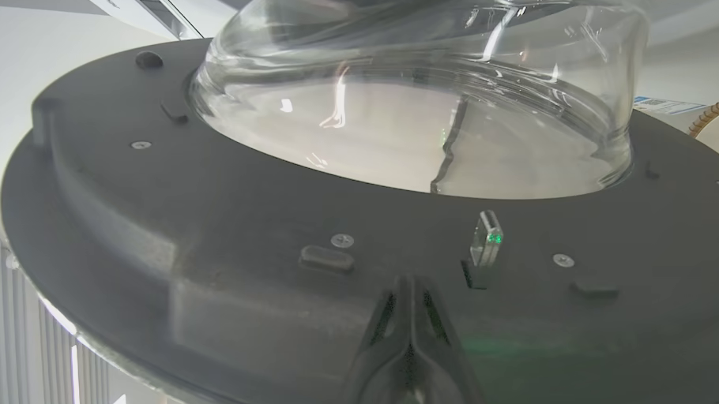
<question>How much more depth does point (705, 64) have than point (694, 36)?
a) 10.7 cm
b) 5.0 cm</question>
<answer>b) 5.0 cm</answer>
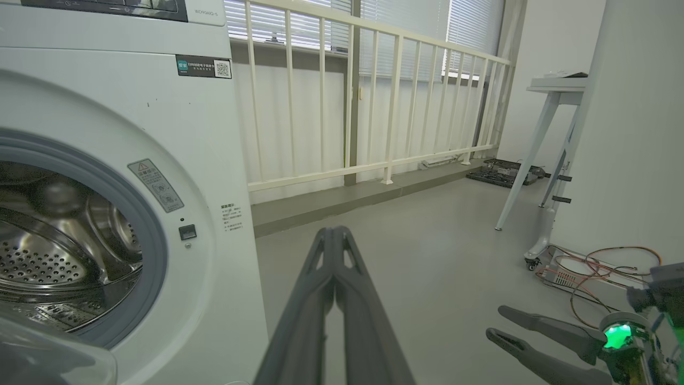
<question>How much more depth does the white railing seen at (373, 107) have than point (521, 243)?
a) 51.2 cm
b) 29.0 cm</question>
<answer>b) 29.0 cm</answer>
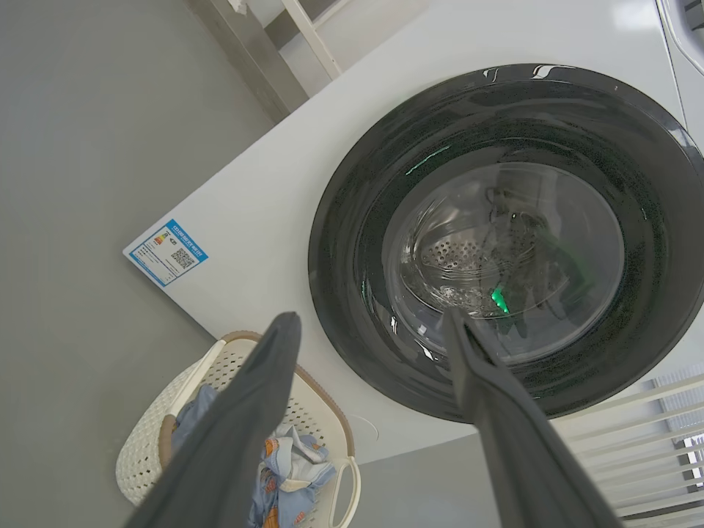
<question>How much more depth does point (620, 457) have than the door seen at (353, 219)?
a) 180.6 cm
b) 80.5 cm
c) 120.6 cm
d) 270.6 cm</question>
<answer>c) 120.6 cm</answer>
